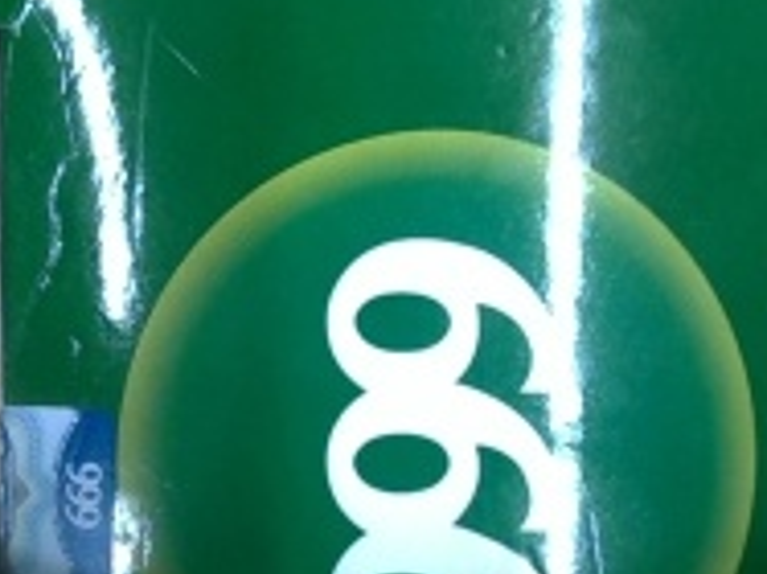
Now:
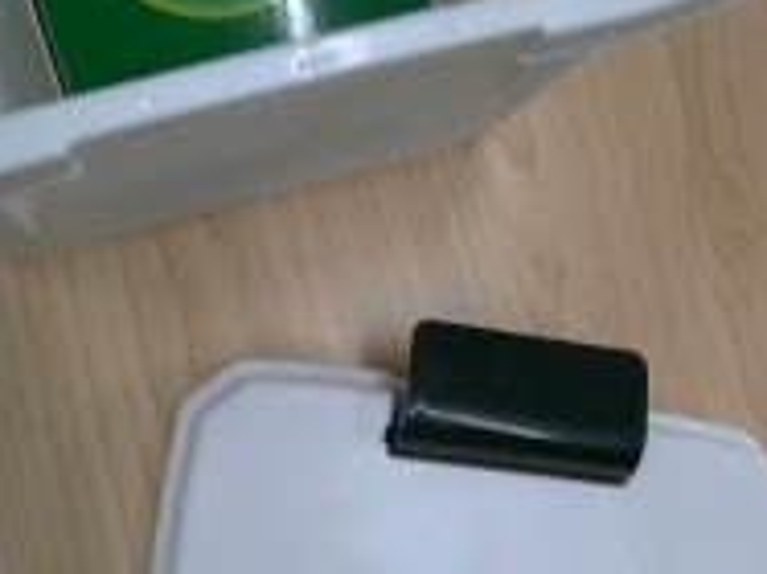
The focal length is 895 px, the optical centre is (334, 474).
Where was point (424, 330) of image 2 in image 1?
out of view
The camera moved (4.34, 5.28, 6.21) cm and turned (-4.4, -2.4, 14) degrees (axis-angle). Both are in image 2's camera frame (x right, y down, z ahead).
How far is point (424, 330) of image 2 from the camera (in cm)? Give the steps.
Same point in image 1: out of view, so can't triangulate
Depth by eye ~ 22.8 cm
